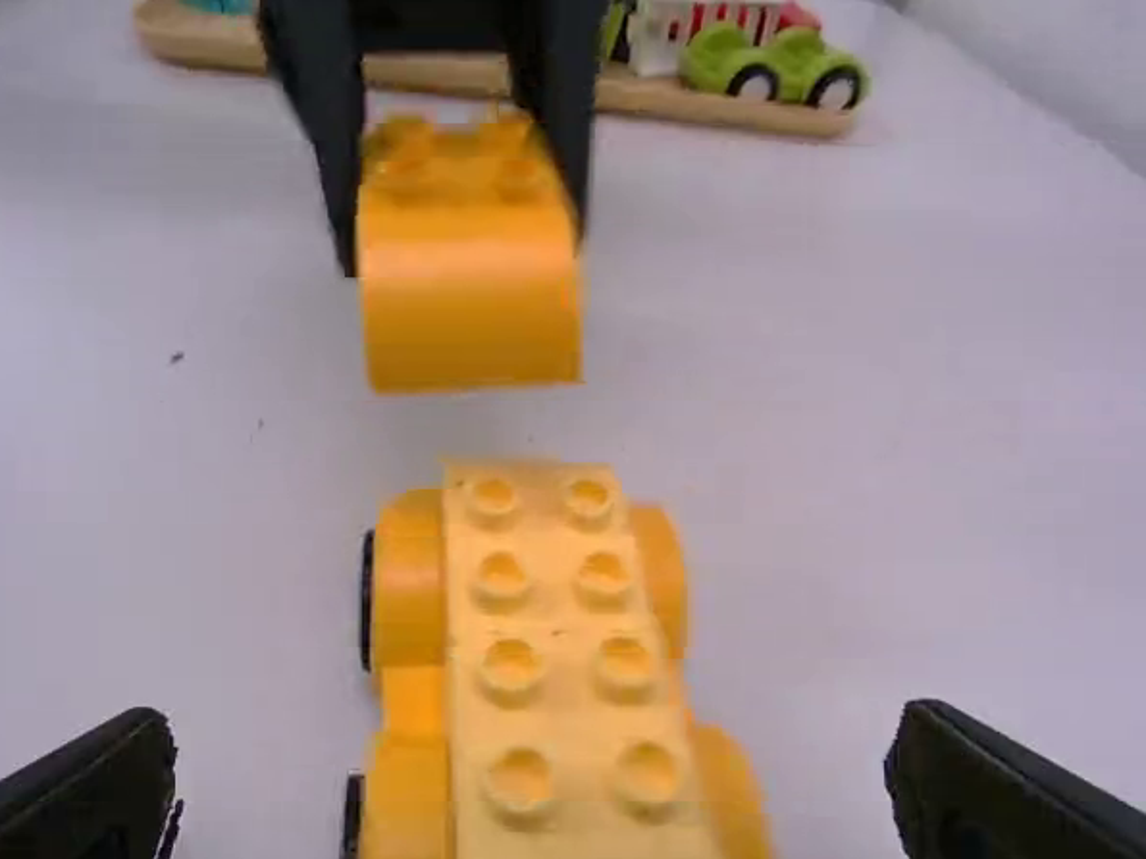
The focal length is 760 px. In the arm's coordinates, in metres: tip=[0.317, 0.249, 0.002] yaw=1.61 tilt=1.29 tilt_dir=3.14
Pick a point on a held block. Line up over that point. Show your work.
Held block: pixel (468, 289)
Going straight down, the gripper lands at: (533, 762)
Gap right in the picture ≈ -0.015 m
Gap up in the picture ≈ 0.049 m
Picture right, in the arm's axes = (cos(yaw), sin(yaw)) = (cos(1.61), sin(1.61)) = (-0.039, 0.999)
Picture up, in the arm's axes = (-sin(yaw), cos(yaw)) = (-0.999, -0.039)
Move = gap right × picture right + gap up × picture up = -0.015 × (-0.039, 0.999) + 0.049 × (-0.999, -0.039) = (-0.048, -0.017) m
Target = tip + move = (0.317, 0.249) + (-0.048, -0.017) = (0.269, 0.232) m
Length of the move = √((-0.048)² + (-0.017)²) = 0.051 m
Already lined up (within 0.02 m)? 0.051 ≥ 0.02, so no
